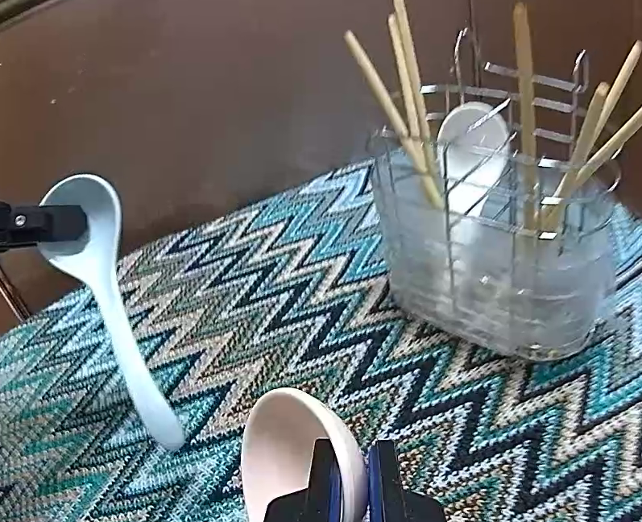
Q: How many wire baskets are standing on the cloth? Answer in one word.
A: One
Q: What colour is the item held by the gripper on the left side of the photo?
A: Pale blue
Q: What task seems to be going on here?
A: Robot grippers are handling spoons, probably to put them in the utensil holder.
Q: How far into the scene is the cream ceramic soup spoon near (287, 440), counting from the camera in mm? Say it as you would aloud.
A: One hundred twenty-eight millimetres.
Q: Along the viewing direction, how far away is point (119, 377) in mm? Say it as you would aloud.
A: Three hundred thirty-four millimetres.
